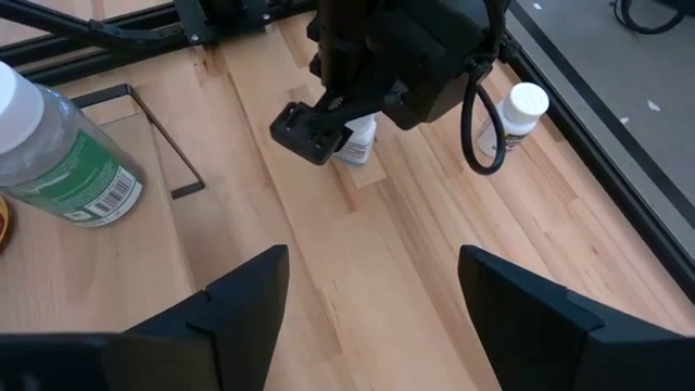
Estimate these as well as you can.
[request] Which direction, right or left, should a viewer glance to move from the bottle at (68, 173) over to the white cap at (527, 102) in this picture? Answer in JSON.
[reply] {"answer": "right"}
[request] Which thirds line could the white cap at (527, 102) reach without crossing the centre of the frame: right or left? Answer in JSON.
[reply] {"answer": "right"}
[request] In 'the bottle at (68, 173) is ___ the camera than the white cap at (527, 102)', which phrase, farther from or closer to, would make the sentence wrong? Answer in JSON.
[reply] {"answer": "farther from"}
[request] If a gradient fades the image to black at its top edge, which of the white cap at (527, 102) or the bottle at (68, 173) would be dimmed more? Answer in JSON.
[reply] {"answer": "the white cap"}
